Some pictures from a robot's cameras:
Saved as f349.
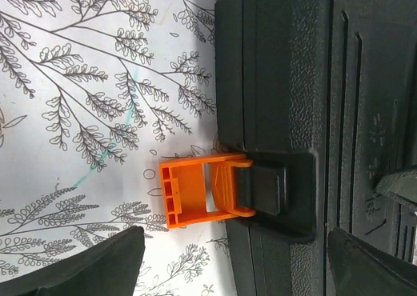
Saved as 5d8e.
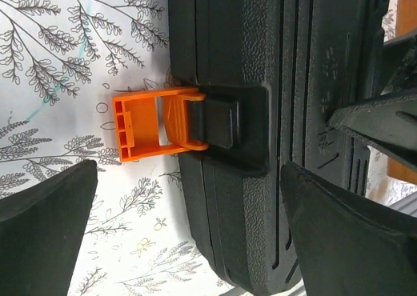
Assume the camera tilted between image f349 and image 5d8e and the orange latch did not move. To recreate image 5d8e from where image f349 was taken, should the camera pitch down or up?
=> down
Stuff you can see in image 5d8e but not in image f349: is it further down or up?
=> down
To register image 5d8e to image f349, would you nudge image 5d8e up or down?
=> down
